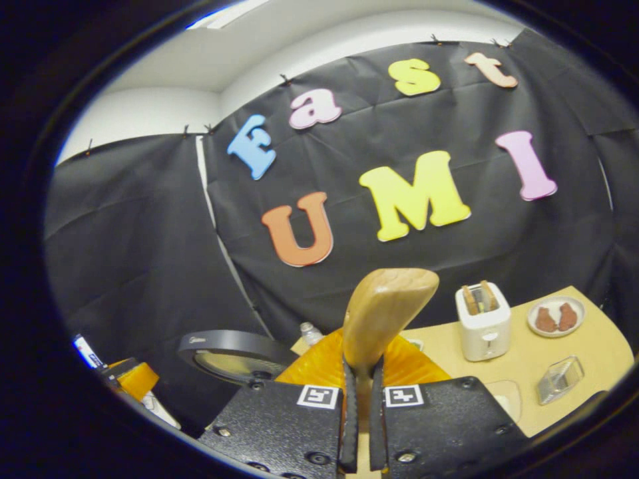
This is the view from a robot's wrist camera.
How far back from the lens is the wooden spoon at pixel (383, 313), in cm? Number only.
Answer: 7.6
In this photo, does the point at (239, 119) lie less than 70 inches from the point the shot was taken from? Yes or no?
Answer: yes
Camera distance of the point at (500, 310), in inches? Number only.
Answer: 13.4
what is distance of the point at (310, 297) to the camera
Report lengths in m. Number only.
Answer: 0.898
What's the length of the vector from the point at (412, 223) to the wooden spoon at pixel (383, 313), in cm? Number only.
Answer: 70.9
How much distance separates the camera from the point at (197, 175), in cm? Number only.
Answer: 88.1
